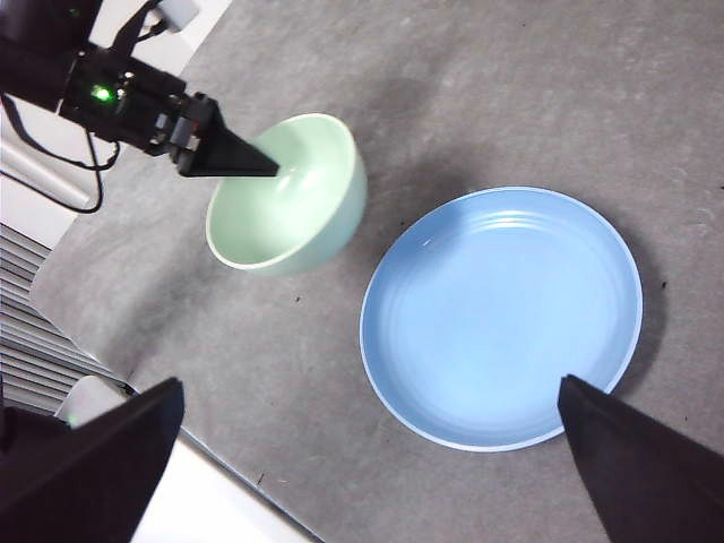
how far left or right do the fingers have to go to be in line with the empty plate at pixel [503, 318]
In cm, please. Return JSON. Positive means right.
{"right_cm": 9.6}

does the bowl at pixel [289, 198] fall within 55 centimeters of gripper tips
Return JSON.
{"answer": true}

